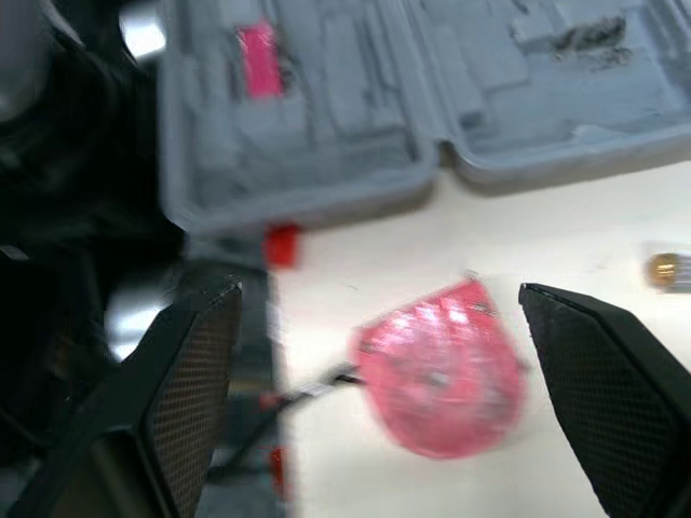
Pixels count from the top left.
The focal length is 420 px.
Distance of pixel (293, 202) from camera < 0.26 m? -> Yes.
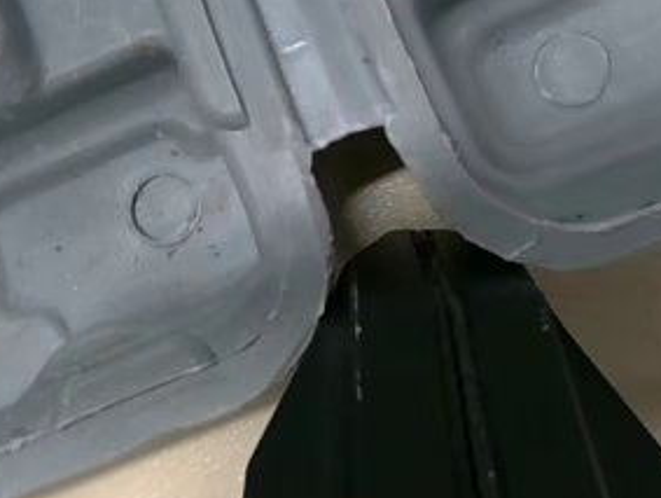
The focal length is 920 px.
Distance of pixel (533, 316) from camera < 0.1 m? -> Yes.
